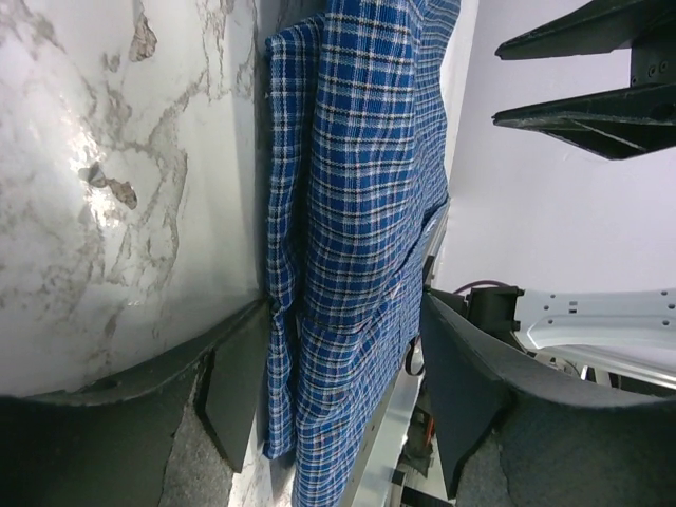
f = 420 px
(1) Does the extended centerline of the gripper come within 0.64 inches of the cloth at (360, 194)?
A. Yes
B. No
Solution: B
